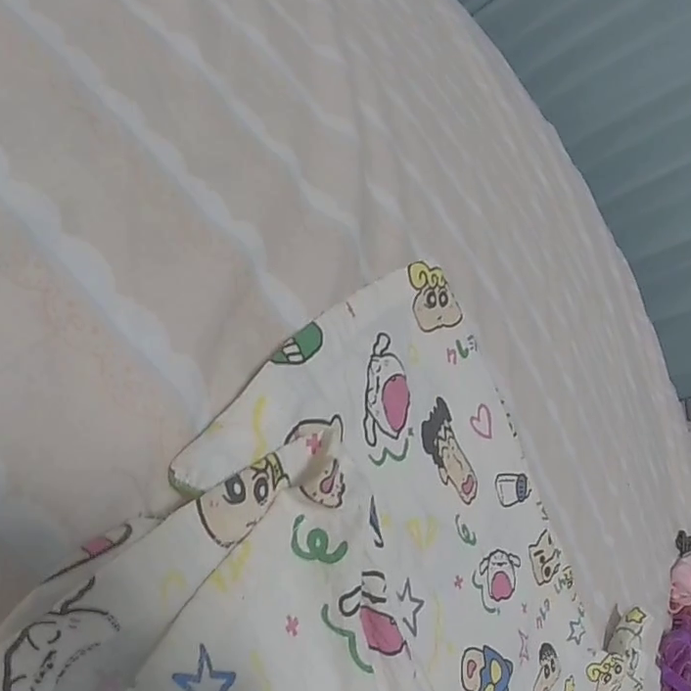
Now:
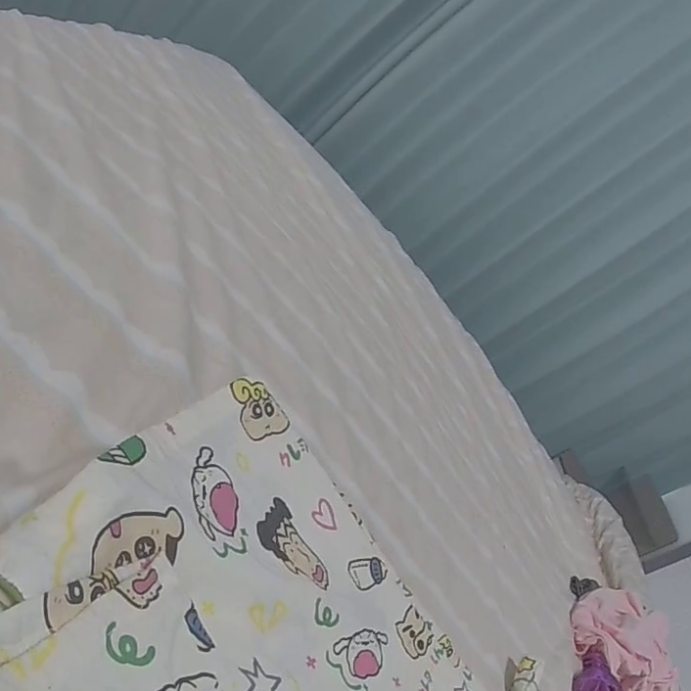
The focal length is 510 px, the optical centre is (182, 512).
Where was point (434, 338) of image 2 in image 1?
[588, 247]
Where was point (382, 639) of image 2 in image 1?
[514, 562]
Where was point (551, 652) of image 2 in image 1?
[649, 603]
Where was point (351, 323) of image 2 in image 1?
[515, 217]
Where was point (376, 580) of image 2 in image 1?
[519, 498]
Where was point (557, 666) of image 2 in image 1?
[651, 620]
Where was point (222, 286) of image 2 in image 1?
[396, 155]
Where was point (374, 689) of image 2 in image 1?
[504, 614]
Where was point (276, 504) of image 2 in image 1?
[438, 405]
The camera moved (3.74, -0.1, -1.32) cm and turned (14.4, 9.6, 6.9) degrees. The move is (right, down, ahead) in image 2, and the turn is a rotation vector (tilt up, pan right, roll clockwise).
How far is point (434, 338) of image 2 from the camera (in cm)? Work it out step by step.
Match in image 1: (588, 247)
Lens distortion: too large to triangulate
Estimated depth ≈ 83.2 cm
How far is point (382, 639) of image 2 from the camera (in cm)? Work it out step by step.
Match in image 1: (514, 562)
Lens distortion: too large to triangulate
Estimated depth ≈ 32.9 cm
